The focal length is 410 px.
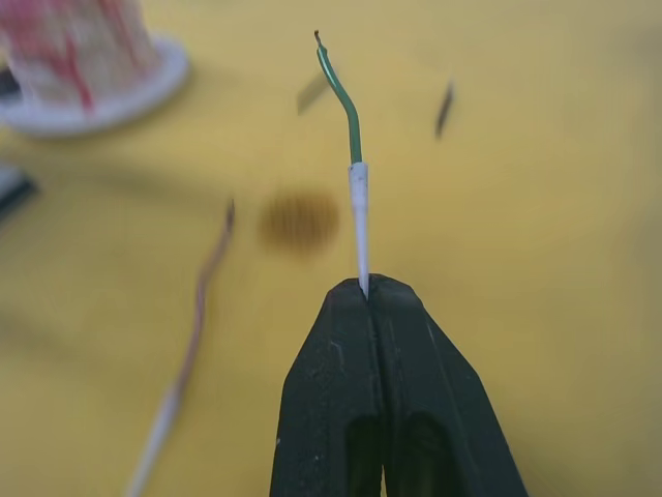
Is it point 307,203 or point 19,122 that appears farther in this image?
point 19,122

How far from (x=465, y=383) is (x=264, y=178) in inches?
5.79

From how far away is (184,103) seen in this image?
234 mm

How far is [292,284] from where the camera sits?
156 mm

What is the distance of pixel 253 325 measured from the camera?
0.481 feet

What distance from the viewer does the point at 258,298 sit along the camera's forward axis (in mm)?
153

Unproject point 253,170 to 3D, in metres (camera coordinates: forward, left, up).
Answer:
(0.194, 0.037, 0.038)

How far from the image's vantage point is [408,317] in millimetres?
76

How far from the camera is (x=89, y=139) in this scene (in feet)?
0.728

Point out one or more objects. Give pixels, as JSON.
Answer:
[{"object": "green candle", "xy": [347, 108]}]

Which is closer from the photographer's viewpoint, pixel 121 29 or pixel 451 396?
pixel 451 396

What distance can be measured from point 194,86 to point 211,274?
0.142 m

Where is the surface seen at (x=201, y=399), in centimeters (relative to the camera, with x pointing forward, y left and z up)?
(13.2, 4.3, -4.8)

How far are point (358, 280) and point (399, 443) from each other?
0.042m

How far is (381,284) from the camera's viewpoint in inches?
3.55

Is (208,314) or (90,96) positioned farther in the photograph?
(90,96)

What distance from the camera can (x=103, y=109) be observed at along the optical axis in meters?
0.228

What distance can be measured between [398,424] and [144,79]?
0.247 m
